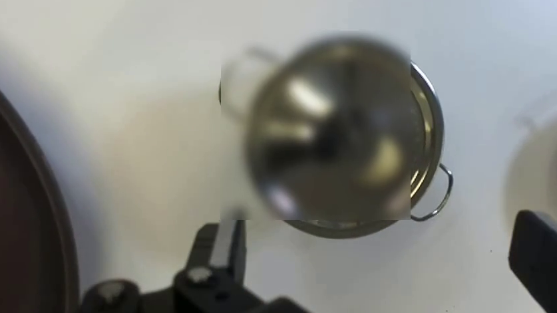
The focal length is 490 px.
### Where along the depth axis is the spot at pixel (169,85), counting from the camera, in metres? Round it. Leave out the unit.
0.29

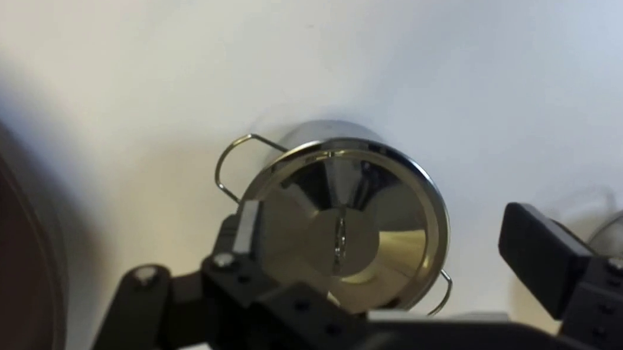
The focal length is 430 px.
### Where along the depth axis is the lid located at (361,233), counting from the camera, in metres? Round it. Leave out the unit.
0.19

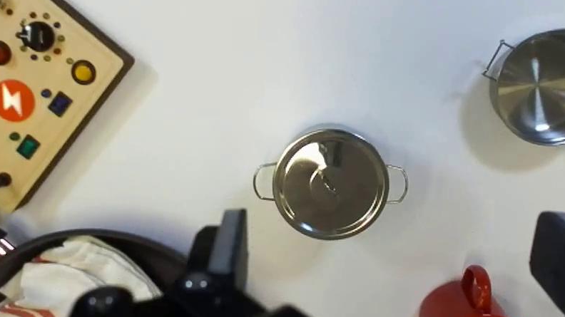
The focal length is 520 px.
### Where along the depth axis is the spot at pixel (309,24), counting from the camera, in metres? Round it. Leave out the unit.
0.49

